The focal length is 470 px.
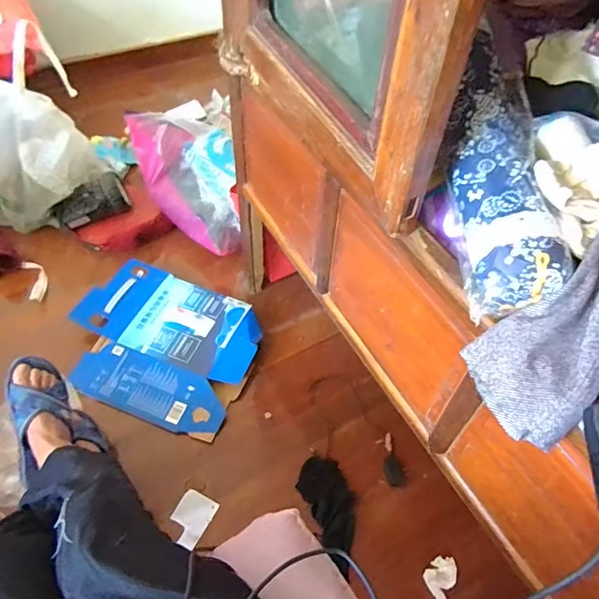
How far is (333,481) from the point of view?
0.902 metres

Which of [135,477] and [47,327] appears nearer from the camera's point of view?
[135,477]

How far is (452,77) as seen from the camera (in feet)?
1.282

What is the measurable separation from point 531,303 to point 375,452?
64.1cm

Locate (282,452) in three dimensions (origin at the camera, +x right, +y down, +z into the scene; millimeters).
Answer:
(-33, 319, 950)

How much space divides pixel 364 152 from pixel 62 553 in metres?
0.506

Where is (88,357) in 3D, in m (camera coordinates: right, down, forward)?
(-0.464, 0.134, 1.058)

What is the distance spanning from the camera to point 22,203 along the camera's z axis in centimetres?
123.7

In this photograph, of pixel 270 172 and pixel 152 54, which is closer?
pixel 270 172

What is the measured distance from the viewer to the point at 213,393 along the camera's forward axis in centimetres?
102.3

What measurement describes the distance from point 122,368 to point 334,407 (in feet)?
1.561

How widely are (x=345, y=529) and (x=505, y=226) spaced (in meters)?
0.667

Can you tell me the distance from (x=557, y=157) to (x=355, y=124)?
0.692 ft

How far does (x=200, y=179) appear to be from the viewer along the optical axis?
1.294m

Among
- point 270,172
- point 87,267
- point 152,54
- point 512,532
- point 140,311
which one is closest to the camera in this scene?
point 512,532

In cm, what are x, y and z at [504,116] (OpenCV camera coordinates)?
(20.8, -18.2, 48.8)

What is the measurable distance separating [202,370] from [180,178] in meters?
0.561

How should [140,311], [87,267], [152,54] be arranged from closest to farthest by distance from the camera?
[140,311] < [87,267] < [152,54]

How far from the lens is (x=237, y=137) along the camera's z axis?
2.987 ft

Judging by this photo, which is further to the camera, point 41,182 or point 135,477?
point 41,182

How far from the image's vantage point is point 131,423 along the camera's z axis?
38.79 inches

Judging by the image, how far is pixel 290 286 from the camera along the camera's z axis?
4.080ft

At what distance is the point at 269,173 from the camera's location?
0.850 m
